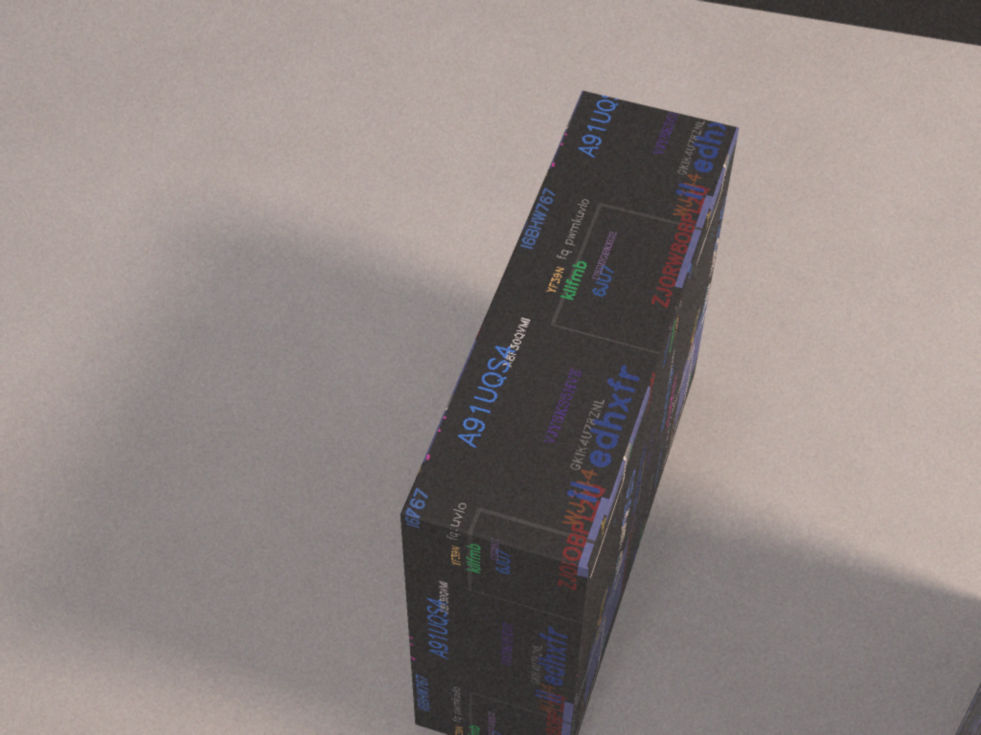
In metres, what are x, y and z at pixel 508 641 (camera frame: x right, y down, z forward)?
(0.006, 0.091, 0.544)

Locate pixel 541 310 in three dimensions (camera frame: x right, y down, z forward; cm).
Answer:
(1.7, -1.9, 54.8)

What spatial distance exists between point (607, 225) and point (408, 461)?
17.2 cm

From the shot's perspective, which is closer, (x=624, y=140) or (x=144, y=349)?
(x=624, y=140)

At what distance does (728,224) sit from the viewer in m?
0.778

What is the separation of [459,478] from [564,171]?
13.5cm

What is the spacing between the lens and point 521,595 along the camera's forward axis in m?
0.516

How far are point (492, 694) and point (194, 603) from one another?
142mm

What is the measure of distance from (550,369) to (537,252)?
50mm

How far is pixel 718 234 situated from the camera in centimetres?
63.9

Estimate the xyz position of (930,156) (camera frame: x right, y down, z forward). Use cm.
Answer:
(21.6, -10.4, 80.5)

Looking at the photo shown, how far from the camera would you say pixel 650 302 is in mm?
550

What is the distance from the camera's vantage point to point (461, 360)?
729 millimetres

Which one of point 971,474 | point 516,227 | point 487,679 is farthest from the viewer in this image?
point 516,227

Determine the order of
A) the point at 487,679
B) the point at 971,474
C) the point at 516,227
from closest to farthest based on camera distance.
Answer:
the point at 487,679, the point at 971,474, the point at 516,227

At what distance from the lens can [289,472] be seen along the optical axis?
0.693 m

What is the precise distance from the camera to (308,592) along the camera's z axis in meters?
0.658

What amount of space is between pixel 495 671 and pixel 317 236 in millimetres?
278

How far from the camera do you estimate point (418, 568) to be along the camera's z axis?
0.525 m

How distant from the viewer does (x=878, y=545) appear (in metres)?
0.674

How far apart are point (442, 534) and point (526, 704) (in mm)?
106

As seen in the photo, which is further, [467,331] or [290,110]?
[290,110]

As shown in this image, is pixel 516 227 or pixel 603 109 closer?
pixel 603 109
